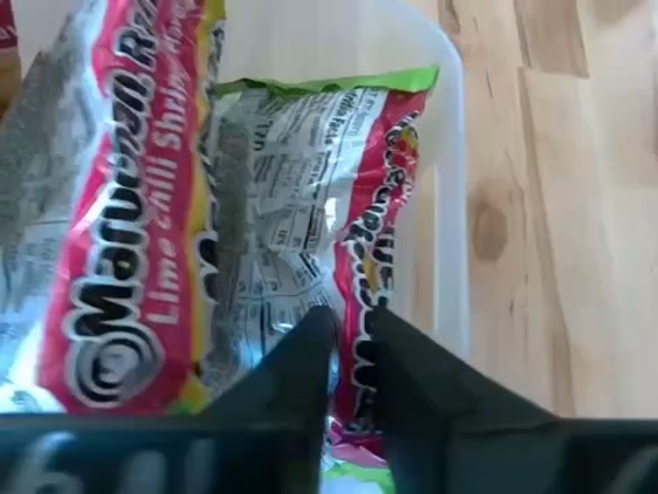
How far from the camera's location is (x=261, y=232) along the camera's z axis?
0.123 m

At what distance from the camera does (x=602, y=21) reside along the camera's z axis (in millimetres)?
266

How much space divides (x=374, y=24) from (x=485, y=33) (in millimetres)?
63

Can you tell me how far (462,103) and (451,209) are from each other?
2.38 inches

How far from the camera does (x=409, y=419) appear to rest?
2.95 inches

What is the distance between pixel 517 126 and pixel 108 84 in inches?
7.79

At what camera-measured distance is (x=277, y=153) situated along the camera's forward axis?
0.435 feet

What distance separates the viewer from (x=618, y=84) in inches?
9.87

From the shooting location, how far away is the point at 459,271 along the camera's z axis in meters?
0.195

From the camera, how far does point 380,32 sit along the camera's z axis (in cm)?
23.3

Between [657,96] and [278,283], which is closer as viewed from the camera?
[278,283]

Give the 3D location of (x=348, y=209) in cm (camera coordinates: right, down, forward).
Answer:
(0.5, -1.0, 11.6)

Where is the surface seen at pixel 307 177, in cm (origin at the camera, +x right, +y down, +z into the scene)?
(-0.6, -1.9, 12.5)

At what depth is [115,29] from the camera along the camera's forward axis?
3.81 inches

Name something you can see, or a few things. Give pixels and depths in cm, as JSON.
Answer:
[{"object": "red-green Maruchan packet", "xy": [281, 235], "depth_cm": 12.0}]

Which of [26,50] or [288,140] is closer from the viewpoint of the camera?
[288,140]

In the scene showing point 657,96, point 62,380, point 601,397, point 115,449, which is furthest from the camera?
point 657,96

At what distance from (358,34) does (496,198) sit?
109 millimetres
